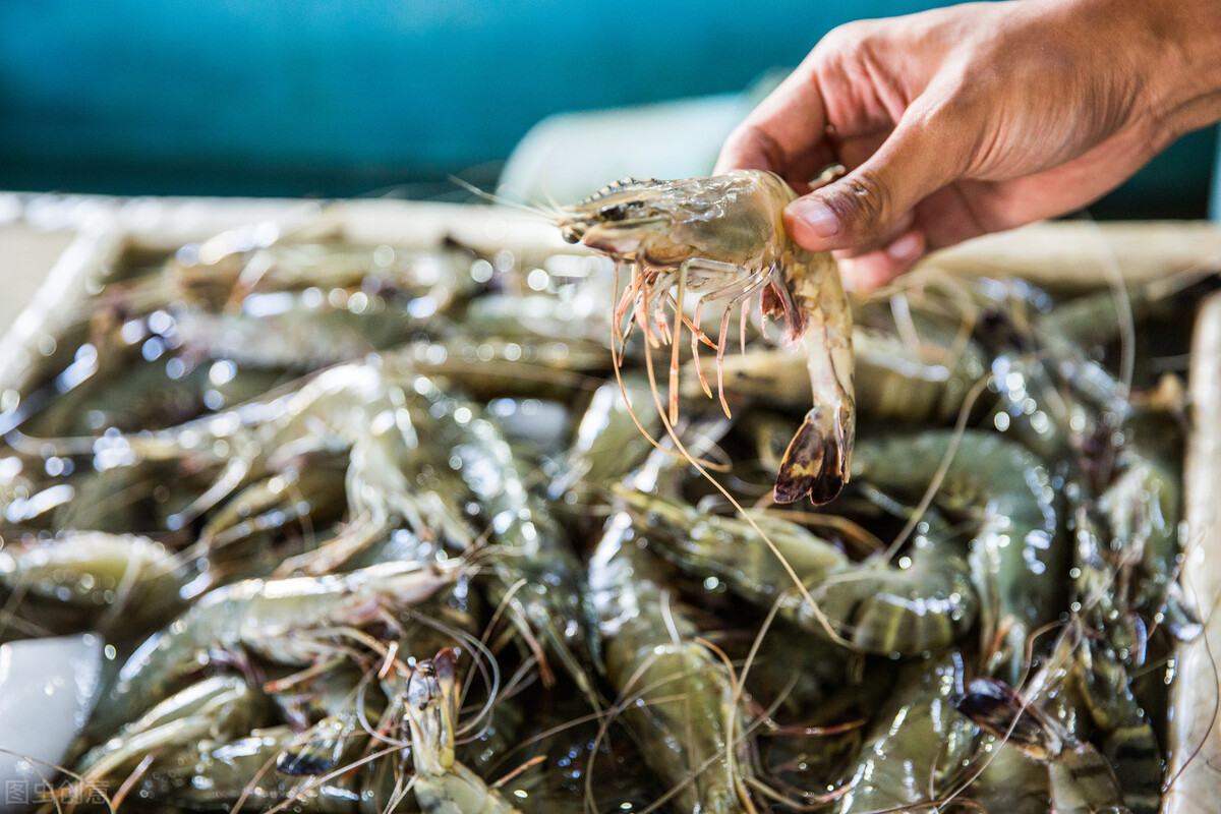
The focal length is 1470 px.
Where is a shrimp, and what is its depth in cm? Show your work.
Pixel: (263, 629)
Endpoints: (86, 728), (464, 567)
Size in the image = sqrt((464 - 86)^2 + (728 - 567)^2) = 411 px
Physical size: about 14.5 cm
Depth = focal length * physical size / size in the image = 1470 * 14.5 / 411 = 51.9 cm
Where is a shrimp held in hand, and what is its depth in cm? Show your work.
Pixel: (731, 273)
Endpoints: (633, 179), (853, 433)
Size in the image = sqrt((853 - 633)^2 + (433 - 179)^2) = 336 px
Physical size: about 9.4 cm
Depth = focal length * physical size / size in the image = 1470 * 9.4 / 336 = 41.1 cm
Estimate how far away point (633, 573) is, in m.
0.517
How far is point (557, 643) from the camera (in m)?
0.497
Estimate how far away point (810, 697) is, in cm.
50.1
